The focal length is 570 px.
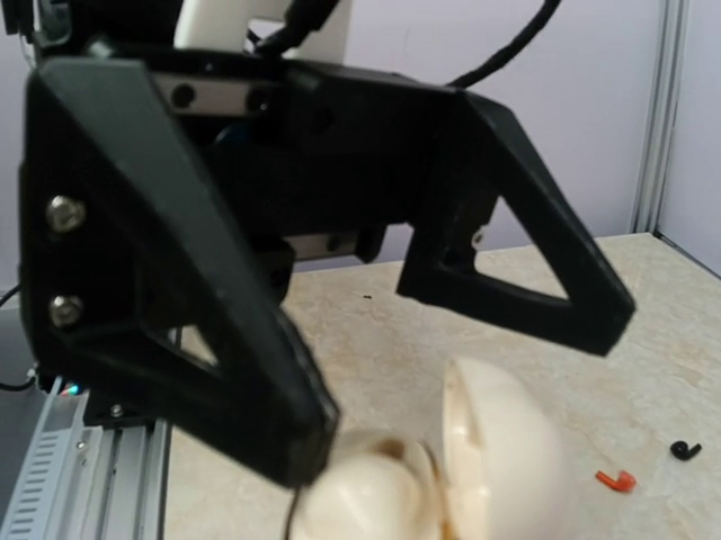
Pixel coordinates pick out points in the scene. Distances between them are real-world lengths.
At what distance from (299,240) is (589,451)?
0.39 metres

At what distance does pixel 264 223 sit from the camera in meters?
0.15

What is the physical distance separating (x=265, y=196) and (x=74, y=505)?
390 millimetres

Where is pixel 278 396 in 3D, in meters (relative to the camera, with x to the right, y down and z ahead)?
(-0.010, 0.016, 0.071)

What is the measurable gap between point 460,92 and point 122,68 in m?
0.10

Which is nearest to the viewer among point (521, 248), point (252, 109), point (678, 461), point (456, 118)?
point (252, 109)

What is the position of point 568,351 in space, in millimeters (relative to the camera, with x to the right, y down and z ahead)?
(226, 86, 586)

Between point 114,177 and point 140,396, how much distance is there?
38 mm

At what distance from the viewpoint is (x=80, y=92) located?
0.09 meters

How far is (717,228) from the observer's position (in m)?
0.76

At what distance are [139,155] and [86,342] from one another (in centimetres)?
4.4

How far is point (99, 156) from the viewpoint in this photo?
82 mm

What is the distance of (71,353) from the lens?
104mm

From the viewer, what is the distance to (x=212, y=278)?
76mm

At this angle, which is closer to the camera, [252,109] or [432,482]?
[432,482]

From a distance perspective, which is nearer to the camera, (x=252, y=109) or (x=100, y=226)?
(x=100, y=226)

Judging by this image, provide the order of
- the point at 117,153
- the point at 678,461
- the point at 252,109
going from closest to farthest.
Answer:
the point at 117,153 → the point at 252,109 → the point at 678,461

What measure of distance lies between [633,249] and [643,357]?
0.952ft

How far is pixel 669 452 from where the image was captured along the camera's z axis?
446 mm

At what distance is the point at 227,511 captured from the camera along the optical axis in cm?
41.4

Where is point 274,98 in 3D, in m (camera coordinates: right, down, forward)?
(-0.021, -0.044, 0.142)

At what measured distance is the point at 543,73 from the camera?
0.77 m

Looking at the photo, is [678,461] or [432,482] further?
[678,461]
